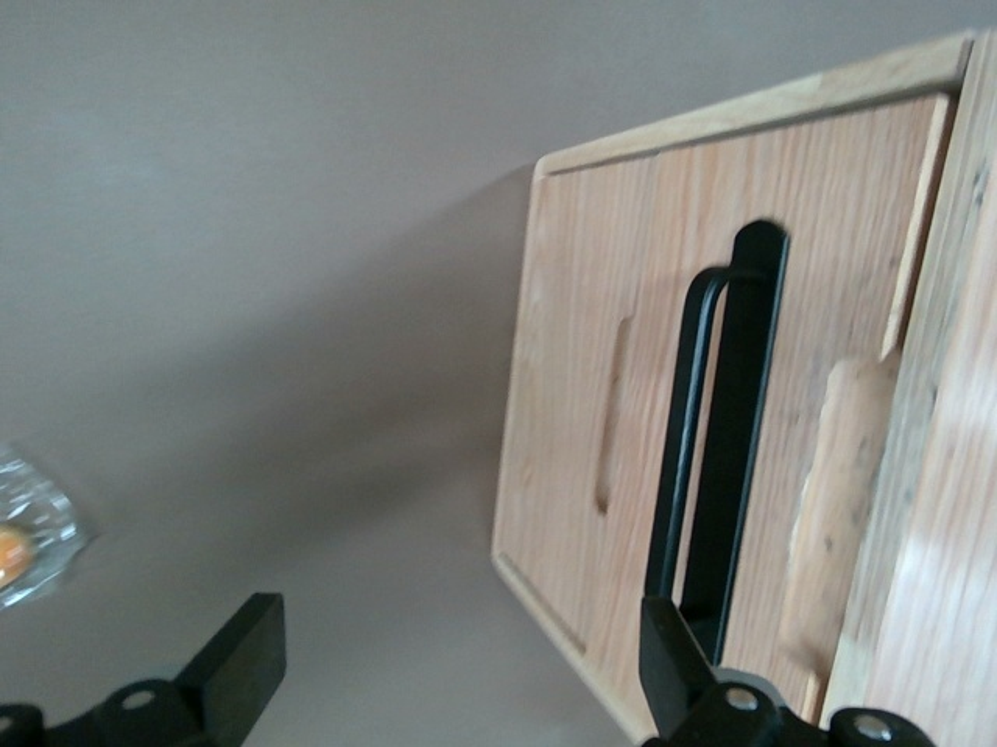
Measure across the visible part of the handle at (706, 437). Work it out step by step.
Physical size ≈ 3.7 cm
Endpoints: (667, 431), (756, 445)
Apparent size = √((756 - 667)² + (445 - 431)²) = 90 px
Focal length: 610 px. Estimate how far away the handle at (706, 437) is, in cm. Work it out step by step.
Distance from the camera = focal length × physical size / apparent size = 610 × 3.7 / 90 = 25.1 cm
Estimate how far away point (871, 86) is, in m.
0.212
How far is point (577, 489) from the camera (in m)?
0.396
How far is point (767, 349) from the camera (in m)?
0.248
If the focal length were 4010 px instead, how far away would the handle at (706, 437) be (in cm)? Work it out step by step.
Distance from the camera = focal length × physical size / apparent size = 4010 × 3.7 / 90 = 164.9 cm
